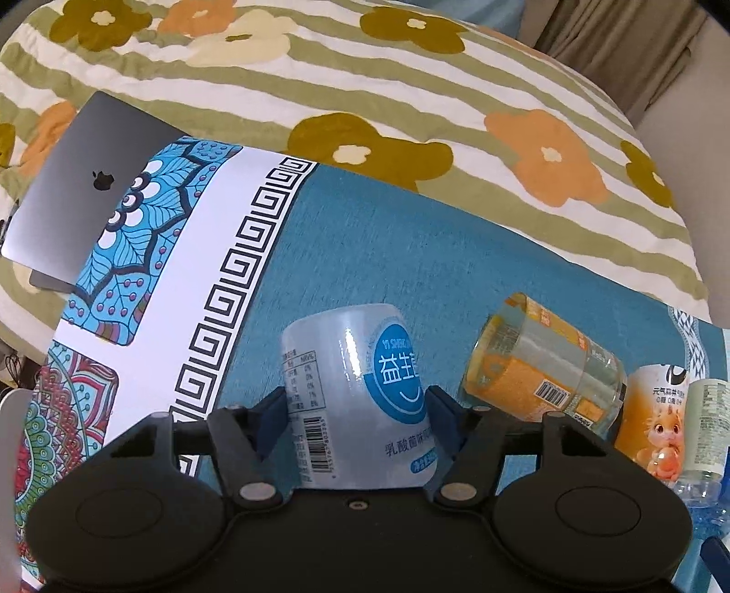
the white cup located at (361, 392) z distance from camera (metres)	0.120
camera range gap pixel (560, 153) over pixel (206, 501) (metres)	0.492
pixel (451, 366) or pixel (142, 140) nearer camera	pixel (451, 366)
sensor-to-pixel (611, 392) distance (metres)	0.138
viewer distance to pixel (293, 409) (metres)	0.131
